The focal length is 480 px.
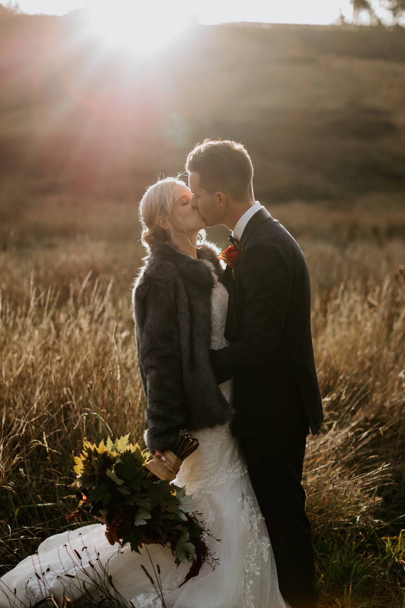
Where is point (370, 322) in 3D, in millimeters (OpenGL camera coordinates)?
(1797, -203, -5055)

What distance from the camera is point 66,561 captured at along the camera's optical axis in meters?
2.49

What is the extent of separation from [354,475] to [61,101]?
3715 centimetres

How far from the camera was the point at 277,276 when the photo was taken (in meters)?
2.23

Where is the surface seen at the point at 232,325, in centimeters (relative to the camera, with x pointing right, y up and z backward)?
(15, -11, -241)

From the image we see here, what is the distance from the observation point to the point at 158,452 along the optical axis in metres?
2.16

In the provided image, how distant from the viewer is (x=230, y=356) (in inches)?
87.1

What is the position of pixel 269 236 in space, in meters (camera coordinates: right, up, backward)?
(0.32, 0.32, -2.29)

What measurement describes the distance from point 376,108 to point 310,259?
35.7 meters

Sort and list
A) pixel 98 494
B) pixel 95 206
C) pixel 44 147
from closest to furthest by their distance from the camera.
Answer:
1. pixel 98 494
2. pixel 95 206
3. pixel 44 147

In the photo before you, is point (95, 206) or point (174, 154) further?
point (174, 154)

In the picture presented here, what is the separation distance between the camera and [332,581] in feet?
8.68

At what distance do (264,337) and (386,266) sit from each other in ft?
26.4

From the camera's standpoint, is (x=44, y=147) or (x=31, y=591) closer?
(x=31, y=591)

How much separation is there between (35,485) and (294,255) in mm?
2259

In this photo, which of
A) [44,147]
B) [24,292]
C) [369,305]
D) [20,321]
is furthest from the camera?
[44,147]

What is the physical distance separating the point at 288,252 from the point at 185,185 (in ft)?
2.23

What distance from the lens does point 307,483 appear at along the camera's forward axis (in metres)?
3.16

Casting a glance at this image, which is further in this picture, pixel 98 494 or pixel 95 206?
pixel 95 206

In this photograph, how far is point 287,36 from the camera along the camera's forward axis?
54.2m

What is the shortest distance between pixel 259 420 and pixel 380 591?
1302 millimetres

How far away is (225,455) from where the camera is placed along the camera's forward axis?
8.00 ft

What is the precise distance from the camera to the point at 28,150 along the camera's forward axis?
31304mm
